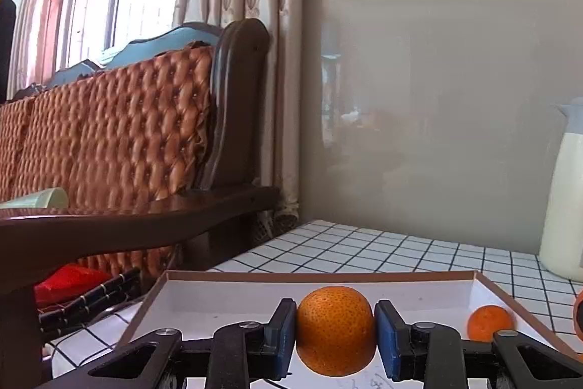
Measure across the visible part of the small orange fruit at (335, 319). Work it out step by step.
True size ≈ 3.5 cm
Endpoints: (335, 286), (335, 376)
Apparent size = 376 − 286 = 90 px
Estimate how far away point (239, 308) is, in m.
0.359
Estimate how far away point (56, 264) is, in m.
0.313
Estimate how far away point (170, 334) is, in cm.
9.0
